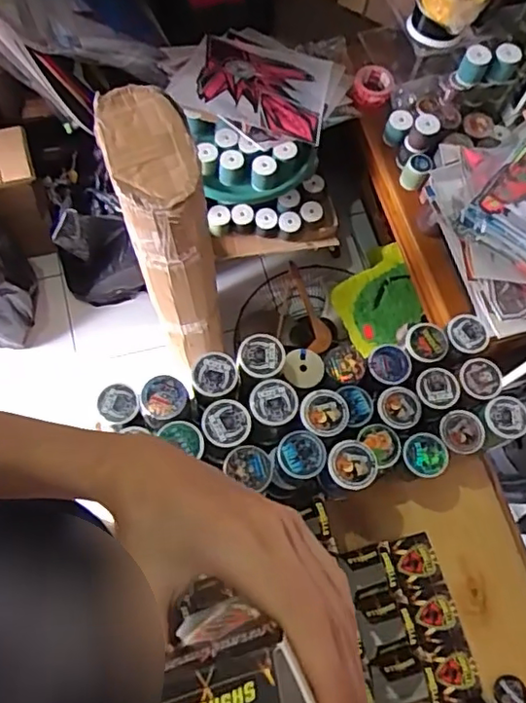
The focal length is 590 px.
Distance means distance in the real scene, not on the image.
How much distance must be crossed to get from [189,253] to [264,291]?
0.765 metres

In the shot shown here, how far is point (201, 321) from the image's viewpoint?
1.288 meters

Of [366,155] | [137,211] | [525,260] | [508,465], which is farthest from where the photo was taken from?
[366,155]

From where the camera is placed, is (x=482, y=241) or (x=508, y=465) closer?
(x=482, y=241)

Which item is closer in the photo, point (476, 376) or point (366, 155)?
point (476, 376)

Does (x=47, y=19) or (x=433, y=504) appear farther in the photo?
(x=47, y=19)

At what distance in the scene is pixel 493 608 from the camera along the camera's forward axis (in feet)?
2.594

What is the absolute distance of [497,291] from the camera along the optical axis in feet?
3.882

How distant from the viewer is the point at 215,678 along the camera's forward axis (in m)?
0.218

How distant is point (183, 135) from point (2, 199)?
2.648 feet

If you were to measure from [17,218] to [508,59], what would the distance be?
129.1 centimetres

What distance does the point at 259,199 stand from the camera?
148.0 cm

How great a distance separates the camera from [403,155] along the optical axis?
1.453 m

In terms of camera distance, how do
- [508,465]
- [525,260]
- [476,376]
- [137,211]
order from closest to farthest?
[476,376]
[137,211]
[525,260]
[508,465]

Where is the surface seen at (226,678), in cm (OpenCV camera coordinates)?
(-1.4, 12.1, 21.7)

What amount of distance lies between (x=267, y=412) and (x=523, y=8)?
4.848 feet

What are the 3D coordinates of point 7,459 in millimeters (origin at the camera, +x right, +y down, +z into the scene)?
(-159, 67, 360)

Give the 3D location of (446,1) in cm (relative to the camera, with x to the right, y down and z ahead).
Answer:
(38.4, -73.3, 128.7)

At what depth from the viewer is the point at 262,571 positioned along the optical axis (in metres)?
0.242

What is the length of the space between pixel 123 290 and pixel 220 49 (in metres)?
0.671

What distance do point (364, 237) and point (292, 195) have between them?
1.637 feet

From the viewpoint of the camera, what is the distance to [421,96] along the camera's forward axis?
1.432 metres

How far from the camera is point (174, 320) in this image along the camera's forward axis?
123.7 cm
